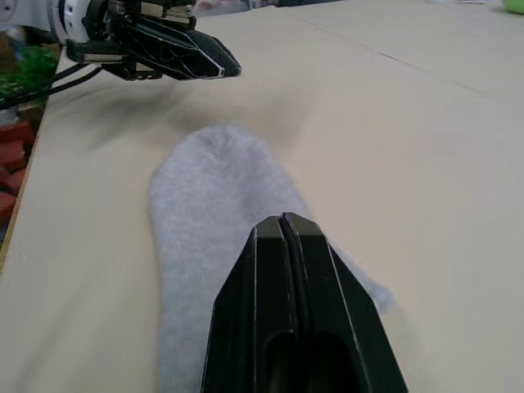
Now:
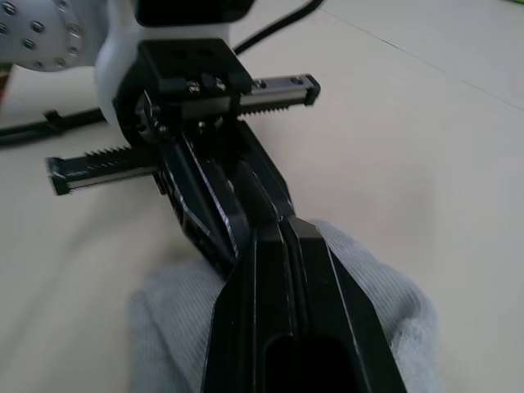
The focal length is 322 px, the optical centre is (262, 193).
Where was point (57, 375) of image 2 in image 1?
[100, 359]
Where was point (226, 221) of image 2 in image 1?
moved
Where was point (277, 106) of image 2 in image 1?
moved
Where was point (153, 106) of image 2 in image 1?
moved
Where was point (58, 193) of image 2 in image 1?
moved
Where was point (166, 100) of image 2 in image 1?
moved
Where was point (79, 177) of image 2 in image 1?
moved
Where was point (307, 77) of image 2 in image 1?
moved
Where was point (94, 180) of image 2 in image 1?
moved
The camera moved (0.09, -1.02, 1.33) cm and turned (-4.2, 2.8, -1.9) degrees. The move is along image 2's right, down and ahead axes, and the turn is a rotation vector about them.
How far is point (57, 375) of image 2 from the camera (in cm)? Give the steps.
In image 1: (100, 359)
Lens distortion: small
Without the rotation = (100, 359) rotated by (4.2, -2.8, 1.9) degrees = (81, 328)
Parallax in y = 328 - 375 = -47 px
Pixels from centre = 328 - 193 = 135 px
Depth = (focal length · move down - pixels from centre · move ahead) / parallax = (322 · (-1.02) - 135 · 1.33) / (-47) = (-328.44 - 179.55) / (-47) = -507.99 / (-47) = 10.8 cm
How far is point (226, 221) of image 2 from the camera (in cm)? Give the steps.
In image 1: it moved, so can't triangulate
Depth ≈ 9.3 cm
